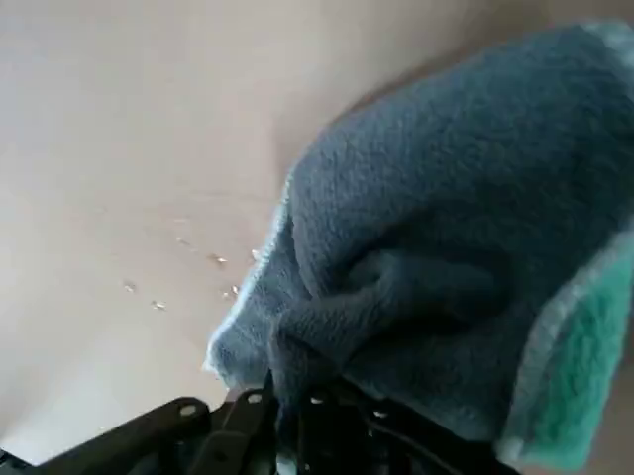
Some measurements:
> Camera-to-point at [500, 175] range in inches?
3.8
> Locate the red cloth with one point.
No red cloth in this image
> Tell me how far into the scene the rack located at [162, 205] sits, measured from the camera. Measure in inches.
Not in the image
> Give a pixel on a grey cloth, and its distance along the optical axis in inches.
[415, 228], 4.2 inches
